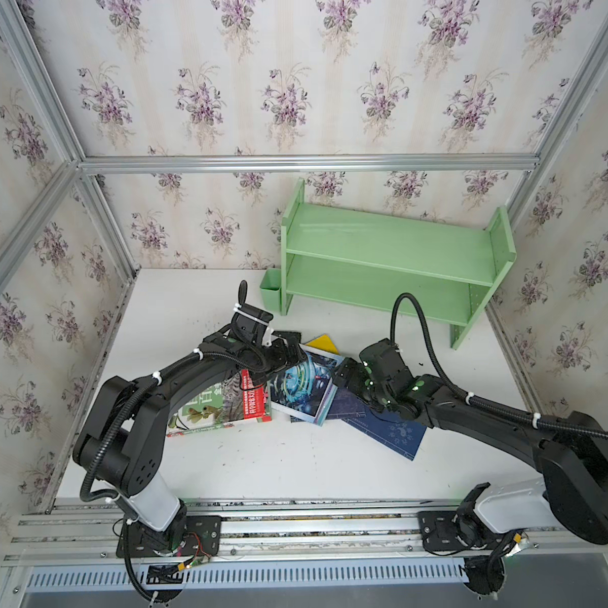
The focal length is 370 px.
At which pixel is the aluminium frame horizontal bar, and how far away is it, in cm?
(235, 163), 101.8 cm
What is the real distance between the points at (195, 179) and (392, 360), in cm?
77.5
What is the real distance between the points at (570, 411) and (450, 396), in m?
0.559
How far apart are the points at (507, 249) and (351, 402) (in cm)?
49.2
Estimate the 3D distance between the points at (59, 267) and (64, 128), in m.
0.329
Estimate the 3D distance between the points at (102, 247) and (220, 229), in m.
0.356
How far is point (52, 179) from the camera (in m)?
0.877
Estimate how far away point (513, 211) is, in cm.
109.2
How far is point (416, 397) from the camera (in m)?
0.620
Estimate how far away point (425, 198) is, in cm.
110.8
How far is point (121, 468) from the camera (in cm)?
44.7
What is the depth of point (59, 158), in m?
0.913
